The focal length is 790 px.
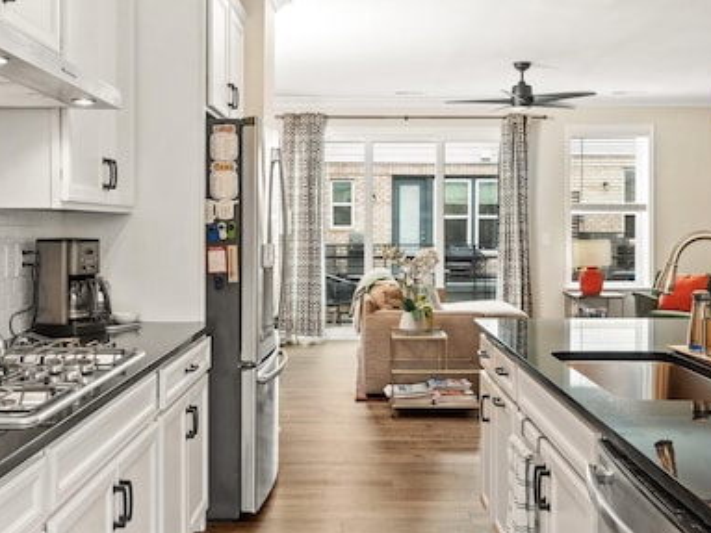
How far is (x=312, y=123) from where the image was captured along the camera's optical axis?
8.65 m

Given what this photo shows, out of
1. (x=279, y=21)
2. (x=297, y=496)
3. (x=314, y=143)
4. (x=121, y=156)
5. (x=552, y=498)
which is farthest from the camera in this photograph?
(x=314, y=143)

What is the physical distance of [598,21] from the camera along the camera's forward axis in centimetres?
535

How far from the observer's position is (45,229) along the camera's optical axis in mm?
3208

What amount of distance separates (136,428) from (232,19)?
2255 mm

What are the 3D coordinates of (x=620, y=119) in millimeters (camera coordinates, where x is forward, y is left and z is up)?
(8905, -3015, 1669)

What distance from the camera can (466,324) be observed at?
5.85 m

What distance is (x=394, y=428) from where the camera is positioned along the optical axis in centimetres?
510

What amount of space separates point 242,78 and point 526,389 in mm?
2386

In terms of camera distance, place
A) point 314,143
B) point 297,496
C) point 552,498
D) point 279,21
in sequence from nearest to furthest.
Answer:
point 552,498 → point 297,496 → point 279,21 → point 314,143

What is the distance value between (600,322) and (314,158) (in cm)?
574

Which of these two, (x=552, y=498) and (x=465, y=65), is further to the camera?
(x=465, y=65)

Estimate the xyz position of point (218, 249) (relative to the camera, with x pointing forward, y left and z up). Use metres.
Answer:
(3.36, 0.59, 0.07)

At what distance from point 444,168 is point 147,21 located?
6037 millimetres

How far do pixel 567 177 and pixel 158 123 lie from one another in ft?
21.2

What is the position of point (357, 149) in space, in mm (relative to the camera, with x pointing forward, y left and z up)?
(8980, -21, 1343)

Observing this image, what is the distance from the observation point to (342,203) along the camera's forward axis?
354 inches

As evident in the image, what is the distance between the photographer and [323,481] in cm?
404

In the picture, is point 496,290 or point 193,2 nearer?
point 193,2

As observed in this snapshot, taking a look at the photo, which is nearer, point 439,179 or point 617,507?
point 617,507

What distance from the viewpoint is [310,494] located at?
3.84 m

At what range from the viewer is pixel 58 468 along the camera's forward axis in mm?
1671

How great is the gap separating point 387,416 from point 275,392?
1.68 m
